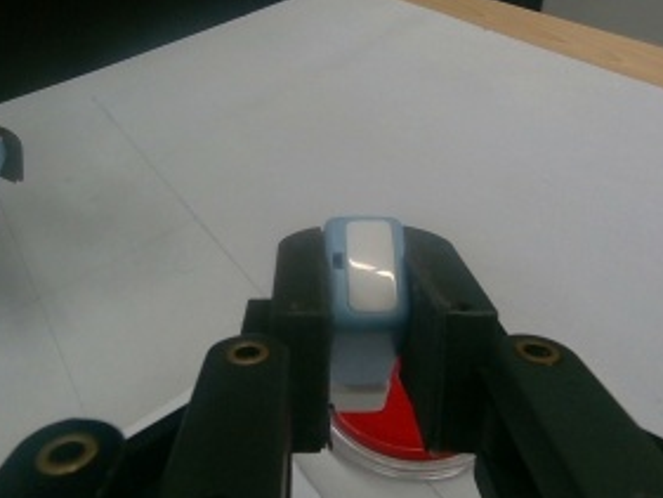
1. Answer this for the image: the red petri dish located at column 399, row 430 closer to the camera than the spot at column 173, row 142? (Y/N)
Y
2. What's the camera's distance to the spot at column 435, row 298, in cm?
7.8 cm from the camera.
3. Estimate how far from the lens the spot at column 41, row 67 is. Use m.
Close to 0.553 m.
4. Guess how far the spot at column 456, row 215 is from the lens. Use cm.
Maybe 27.5 cm.
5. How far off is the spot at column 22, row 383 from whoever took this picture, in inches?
It's roughly 8.8 in from the lens.
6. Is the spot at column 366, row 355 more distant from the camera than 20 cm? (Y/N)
N
